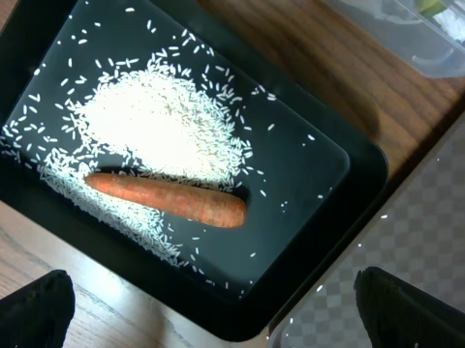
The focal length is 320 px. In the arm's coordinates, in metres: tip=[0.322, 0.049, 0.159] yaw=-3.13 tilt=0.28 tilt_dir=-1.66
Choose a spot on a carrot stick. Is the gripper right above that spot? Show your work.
Carrot stick: pixel (213, 208)
Going straight down, the gripper lands at: (206, 179)
Gap right in the image ≈ 0.005 m
Gap up in the image ≈ -0.018 m
Image right, in the arm's axes = (cos(yaw), sin(yaw)) = (cos(-3.13), sin(-3.13)) = (-1.000, -0.012)
Image up, in the arm's axes = (-sin(yaw), cos(yaw)) = (0.012, -1.000)
Move = gap right * image right + gap up * image up = 0.005 * (-1.000, -0.012) + (-0.018) * (0.012, -1.000) = (-0.005, 0.018) m
Target = tip + move = (0.322, 0.049) + (-0.005, 0.018) = (0.317, 0.067) m
Distance to move = sqrt((-0.005)^2 + 0.018^2) = 0.019 m
Lined up (within 0.02 m)? 0.019 < 0.02, so yes
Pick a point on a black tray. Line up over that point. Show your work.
Black tray: pixel (297, 235)
Going straight down, the gripper lands at: (206, 179)
Gap right in the image ≈ 0.077 m
Gap up in the image ≈ -0.048 m
Image right, in the arm's axes = (cos(yaw), sin(yaw)) = (cos(-3.13), sin(-3.13)) = (-1.000, -0.012)
Image up, in the arm's axes = (-sin(yaw), cos(yaw)) = (0.012, -1.000)
Move = gap right * image right + gap up * image up = 0.077 * (-1.000, -0.012) + (-0.048) * (0.012, -1.000) = (-0.078, 0.047) m
Target = tip + move = (0.322, 0.049) + (-0.078, 0.047) = (0.244, 0.096) m
Distance to move = sqrt((-0.078)^2 + 0.047^2) = 0.091 m
Already lined up (within 0.02 m)? 0.091 >= 0.02, so no
